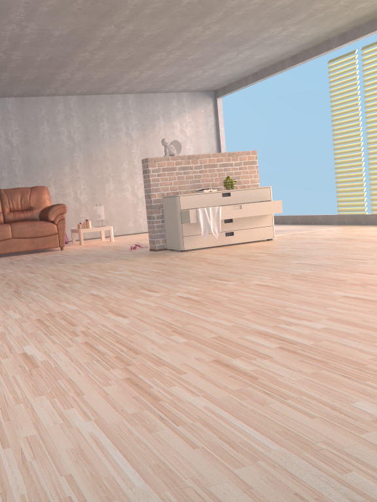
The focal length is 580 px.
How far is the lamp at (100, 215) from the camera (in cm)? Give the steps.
Opposite edges: (98, 205), (100, 226)
Actual size ~ 34.1 cm
Size in the image = sqrt((100 - 98)**2 + (226 - 205)**2) = 21 px
Depth = focal length * actual size / size in the image = 580 * 34.1 / 21 = 941.8 cm
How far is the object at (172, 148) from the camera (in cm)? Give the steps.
Opposite edges: (161, 144), (181, 144)
Actual size ~ 22.4 cm
Size in the image = 181 - 161 = 20 px
Depth = focal length * actual size / size in the image = 580 * 22.4 / 20 = 649.6 cm
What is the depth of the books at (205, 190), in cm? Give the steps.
Opposite edges: (196, 190), (217, 190)
Actual size ~ 23.5 cm
Size in the image = 217 - 196 = 21 px
Depth = focal length * actual size / size in the image = 580 * 23.5 / 21 = 649.0 cm
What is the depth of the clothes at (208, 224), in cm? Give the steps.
Opposite edges: (215, 206), (216, 238)
Actual size ~ 34.0 cm
Size in the image = sqrt((216 - 215)**2 + (238 - 206)**2) = 32 px
Depth = focal length * actual size / size in the image = 580 * 34.0 / 32 = 616.2 cm
